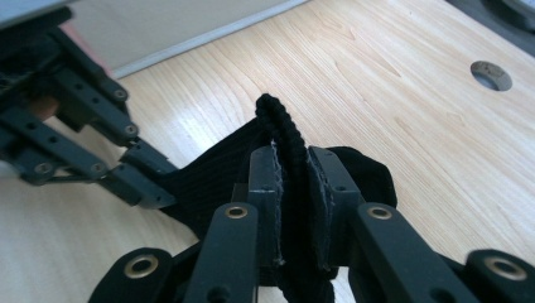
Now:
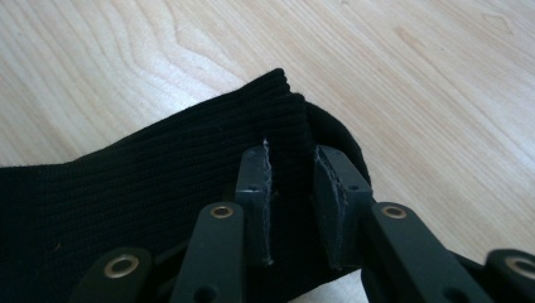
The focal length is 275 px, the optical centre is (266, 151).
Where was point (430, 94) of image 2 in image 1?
[415, 158]
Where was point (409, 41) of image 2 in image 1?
[403, 126]
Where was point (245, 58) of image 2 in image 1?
[309, 130]
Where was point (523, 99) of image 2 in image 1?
[469, 165]
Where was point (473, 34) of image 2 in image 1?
[441, 125]
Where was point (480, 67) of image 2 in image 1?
[445, 144]
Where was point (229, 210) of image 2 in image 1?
on the gripper
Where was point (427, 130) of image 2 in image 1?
[412, 179]
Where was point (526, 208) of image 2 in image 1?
[468, 227]
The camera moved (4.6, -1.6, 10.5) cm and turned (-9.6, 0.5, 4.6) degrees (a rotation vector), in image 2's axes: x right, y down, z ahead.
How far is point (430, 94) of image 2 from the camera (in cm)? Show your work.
Same point in image 1: (415, 158)
Lens distortion: small
Corrected for the turn = (415, 158) rotated by (9.6, -0.5, -4.6) degrees = (412, 100)
Parallax in x = 412 - 430 = -18 px
Pixels from centre = 412 - 266 = 146 px
Depth = (focal length × move right - pixels from centre × move ahead) / parallax = (275 × 4.6 - 146 × 10.5) / (-18) = (1265 - 1533) / (-18) = -268 / (-18) = 14.9 cm
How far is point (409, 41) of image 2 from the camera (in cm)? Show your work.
Same point in image 1: (403, 126)
Lens distortion: small
Corrected for the turn = (403, 126) rotated by (9.6, -0.5, -4.6) degrees = (400, 67)
Parallax in y = 67 - 41 = 26 px
Pixels from centre = 67 - 151 = -84 px
Depth = (focal length × move down - pixels from centre × move ahead) / parallax = (275 × (-1.6) - (-84) × 10.5) / 26 = (-440 - (-882)) / 26 = 442 / 26 = 17.0 cm
